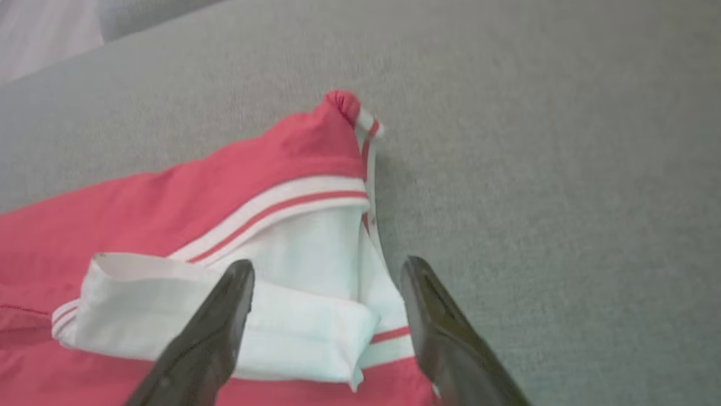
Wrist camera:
Of point (458, 91) and point (623, 172), the more distant from the viewpoint is point (458, 91).
Going straight from point (671, 41) to point (458, 91) covers 0.13 meters.
Going straight from point (209, 275) to point (454, 281) covers 0.11 meters.
From the viewpoint of this photo, point (345, 162) is 0.18 meters away.
Point (454, 281) has a depth from the camera of 0.18 meters.
